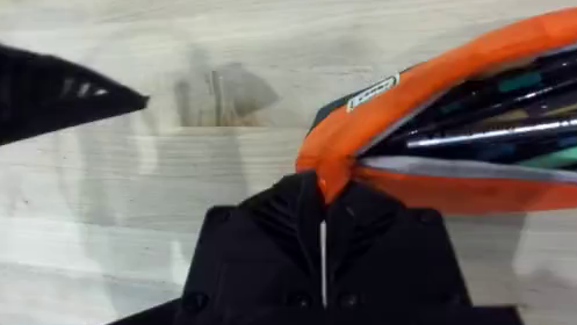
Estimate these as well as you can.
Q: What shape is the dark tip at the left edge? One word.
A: Triangular
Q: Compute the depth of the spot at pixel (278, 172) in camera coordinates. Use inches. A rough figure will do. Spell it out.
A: thirteen inches
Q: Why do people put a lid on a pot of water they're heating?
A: A lid traps heat and steam, so the water boils sooner.
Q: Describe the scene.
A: An open orange pouch holding several slim, pen-like items lies on a pale wood-grain surface. Black gripper parts reach in from the bottom, right by the end of the pouch. Another dark, pointed object shows at the left edge.
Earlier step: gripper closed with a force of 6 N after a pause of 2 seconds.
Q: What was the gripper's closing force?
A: 6 N
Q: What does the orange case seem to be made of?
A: It seems to be made of fabric.
